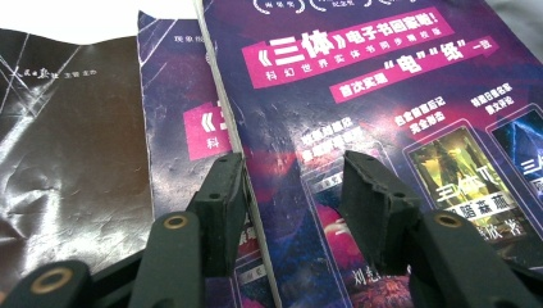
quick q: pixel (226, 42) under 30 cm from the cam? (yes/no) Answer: yes
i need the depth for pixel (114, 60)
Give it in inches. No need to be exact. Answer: 6 in.
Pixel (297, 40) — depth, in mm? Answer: The depth is 147 mm.
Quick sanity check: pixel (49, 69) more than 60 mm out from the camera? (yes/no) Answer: yes
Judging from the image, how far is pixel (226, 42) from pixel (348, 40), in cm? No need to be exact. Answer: I get 7 cm.
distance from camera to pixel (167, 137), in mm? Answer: 120 mm, roughly.
